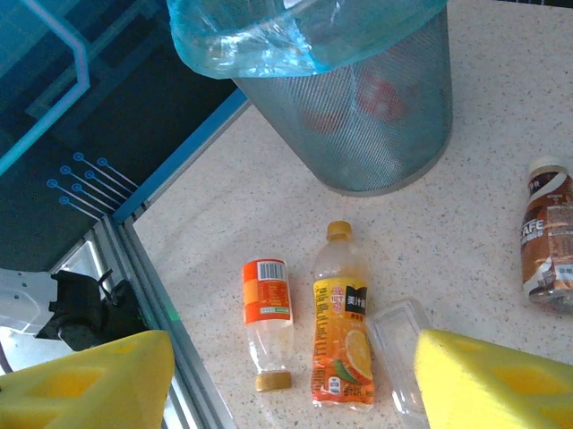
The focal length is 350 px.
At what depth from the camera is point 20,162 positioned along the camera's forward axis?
0.630m

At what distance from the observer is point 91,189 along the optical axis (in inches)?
28.65

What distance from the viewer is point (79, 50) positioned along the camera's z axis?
0.594 m

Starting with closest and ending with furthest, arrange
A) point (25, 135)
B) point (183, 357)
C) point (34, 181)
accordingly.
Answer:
point (183, 357)
point (25, 135)
point (34, 181)

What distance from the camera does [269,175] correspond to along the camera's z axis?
0.589 meters

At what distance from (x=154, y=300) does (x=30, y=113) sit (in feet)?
1.281

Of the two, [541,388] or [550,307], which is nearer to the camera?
[541,388]

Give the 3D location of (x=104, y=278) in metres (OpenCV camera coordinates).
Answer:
(-0.293, 0.097, 0.557)

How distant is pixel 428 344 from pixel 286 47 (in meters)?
0.253

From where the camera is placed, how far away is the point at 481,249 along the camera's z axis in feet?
1.252

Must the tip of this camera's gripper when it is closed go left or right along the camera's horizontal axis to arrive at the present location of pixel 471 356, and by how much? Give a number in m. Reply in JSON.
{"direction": "right", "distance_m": 0.037}

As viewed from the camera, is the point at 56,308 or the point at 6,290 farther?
the point at 56,308

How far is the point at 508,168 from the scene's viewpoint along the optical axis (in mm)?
410

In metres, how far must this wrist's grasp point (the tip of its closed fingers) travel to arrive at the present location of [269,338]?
0.323

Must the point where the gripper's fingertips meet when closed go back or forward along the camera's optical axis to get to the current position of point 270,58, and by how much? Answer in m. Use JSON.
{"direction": "forward", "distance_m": 0.195}

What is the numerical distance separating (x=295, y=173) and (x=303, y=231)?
111mm

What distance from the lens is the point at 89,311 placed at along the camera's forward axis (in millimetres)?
466

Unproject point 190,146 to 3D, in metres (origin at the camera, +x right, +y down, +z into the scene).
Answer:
(-0.215, -0.159, 0.772)

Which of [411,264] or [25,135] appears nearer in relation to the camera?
[411,264]

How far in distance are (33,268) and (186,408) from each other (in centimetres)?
52.9

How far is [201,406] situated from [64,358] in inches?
17.07

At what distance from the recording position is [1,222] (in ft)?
2.173

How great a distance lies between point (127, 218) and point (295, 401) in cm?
54.8

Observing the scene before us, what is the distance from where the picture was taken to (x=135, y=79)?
0.666 metres

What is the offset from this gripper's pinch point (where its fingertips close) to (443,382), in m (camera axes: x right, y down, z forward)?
(0.034, 0.003, -0.014)

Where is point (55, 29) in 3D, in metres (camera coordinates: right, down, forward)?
(-0.376, -0.307, 0.563)

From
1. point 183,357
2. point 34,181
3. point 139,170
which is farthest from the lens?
point 139,170
